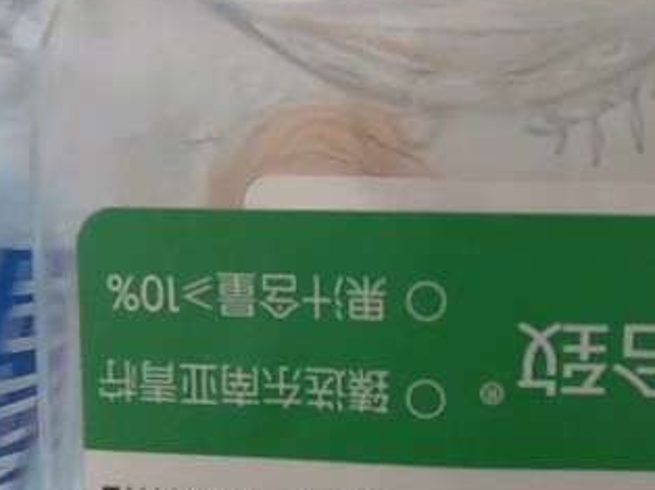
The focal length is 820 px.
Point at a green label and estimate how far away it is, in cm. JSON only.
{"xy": [443, 340], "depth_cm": 5.7}
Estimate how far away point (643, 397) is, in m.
0.056
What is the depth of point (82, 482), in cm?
6.0
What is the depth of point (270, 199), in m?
0.058
